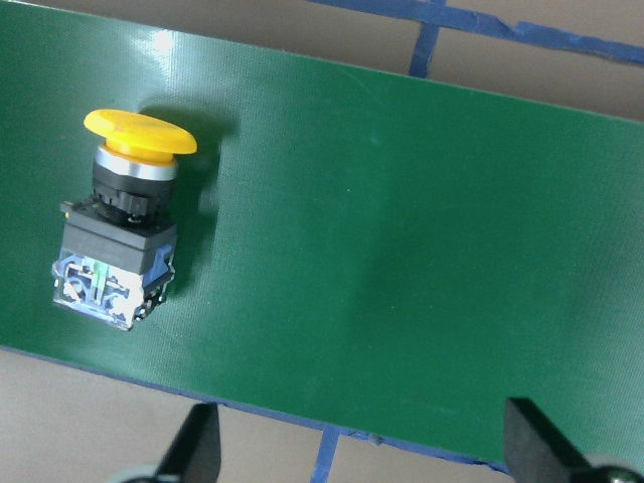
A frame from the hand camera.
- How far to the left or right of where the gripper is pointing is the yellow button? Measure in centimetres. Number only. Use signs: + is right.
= -7.7
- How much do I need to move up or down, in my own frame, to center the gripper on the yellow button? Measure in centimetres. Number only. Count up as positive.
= +9.3
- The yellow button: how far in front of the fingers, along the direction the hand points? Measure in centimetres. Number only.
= 2.1
